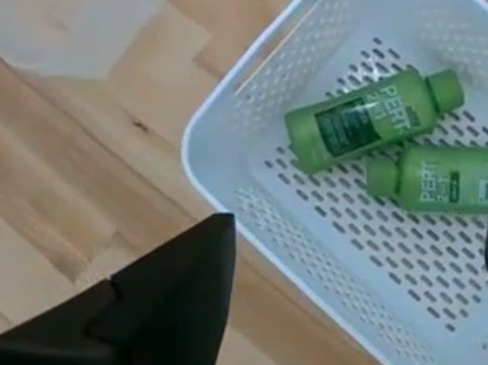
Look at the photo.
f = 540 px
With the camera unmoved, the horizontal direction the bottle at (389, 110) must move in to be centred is left.
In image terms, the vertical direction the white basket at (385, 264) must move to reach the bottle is up.
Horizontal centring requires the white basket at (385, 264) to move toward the left.
